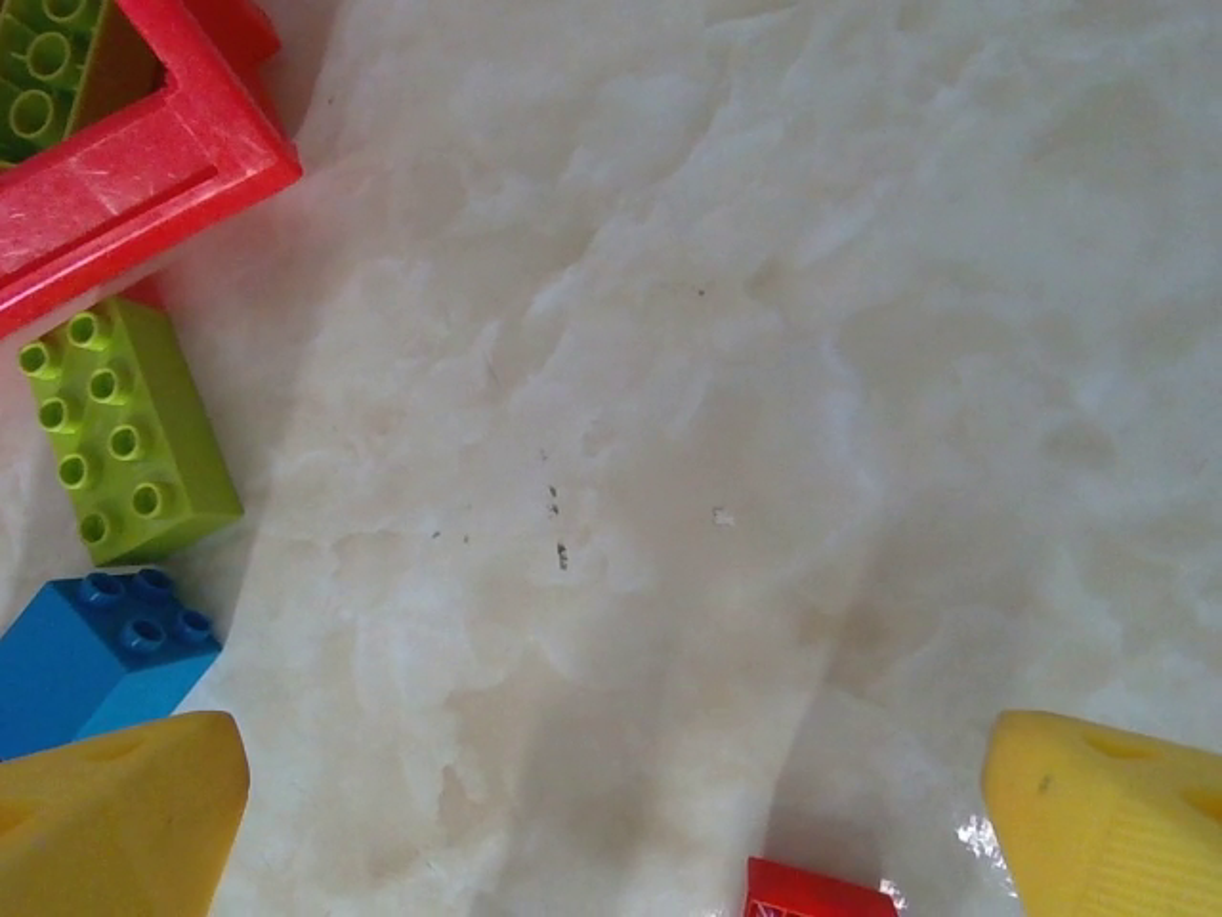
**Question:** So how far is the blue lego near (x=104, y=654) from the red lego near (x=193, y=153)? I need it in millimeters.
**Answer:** 117 mm

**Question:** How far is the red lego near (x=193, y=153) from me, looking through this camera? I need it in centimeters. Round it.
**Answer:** 17 cm

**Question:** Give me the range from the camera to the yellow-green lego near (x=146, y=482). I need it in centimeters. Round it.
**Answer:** 18 cm

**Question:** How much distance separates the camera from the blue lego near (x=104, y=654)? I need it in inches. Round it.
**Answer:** 7 in

